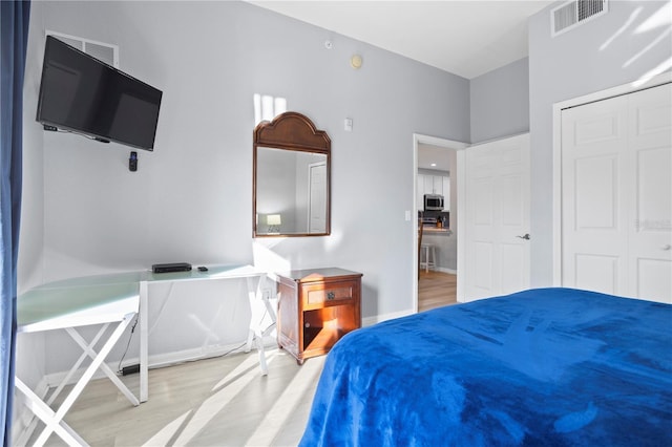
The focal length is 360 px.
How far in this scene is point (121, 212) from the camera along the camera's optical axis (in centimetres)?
254

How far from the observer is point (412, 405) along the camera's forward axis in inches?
33.8

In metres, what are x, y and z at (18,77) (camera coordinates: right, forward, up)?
(-1.23, 1.40, 0.57)

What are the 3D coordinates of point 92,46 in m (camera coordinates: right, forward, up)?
(-1.63, 2.44, 1.19)

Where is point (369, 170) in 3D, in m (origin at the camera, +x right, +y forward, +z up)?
(0.34, 3.70, 0.54)

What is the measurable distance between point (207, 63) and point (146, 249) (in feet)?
4.95

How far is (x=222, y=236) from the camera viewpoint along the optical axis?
2.89m

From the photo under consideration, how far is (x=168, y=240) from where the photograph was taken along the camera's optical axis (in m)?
2.69

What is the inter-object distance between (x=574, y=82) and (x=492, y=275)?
6.96ft

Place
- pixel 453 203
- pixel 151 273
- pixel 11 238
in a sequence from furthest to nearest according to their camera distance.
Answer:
pixel 453 203, pixel 151 273, pixel 11 238

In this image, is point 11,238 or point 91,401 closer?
point 11,238

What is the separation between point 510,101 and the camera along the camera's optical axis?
4121 millimetres

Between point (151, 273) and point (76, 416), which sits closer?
point (76, 416)

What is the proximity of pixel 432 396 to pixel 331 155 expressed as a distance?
2.82 metres

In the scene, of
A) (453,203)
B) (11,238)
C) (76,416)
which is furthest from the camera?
(453,203)

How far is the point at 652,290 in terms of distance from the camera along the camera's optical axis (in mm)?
2572

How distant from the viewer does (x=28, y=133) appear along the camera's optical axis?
2.03 meters

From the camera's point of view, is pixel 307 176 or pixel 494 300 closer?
pixel 494 300

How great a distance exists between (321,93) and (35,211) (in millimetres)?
2370

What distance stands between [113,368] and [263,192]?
5.46 feet

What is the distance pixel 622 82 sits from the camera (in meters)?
2.70

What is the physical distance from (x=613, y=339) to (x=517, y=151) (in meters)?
3.23

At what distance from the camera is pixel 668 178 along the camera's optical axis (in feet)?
8.16
